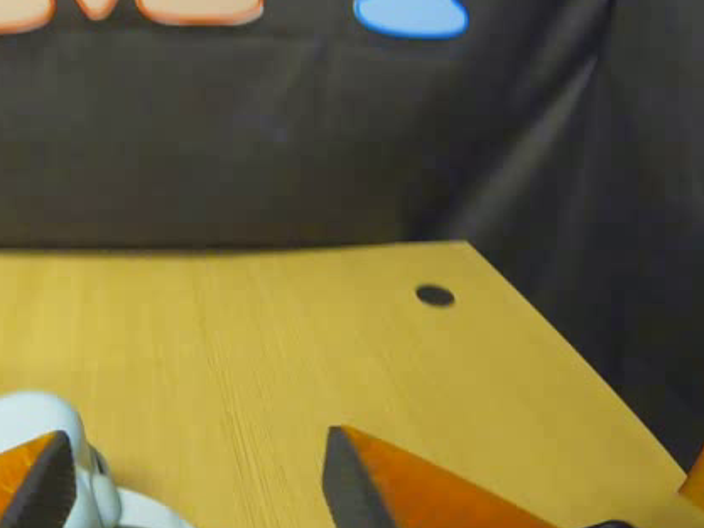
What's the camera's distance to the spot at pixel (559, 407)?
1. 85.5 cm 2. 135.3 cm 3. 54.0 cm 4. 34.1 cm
3

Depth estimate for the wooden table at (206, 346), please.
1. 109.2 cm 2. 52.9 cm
2

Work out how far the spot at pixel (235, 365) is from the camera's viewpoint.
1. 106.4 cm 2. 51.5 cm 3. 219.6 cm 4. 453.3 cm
2

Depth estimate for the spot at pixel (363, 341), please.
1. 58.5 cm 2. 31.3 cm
1

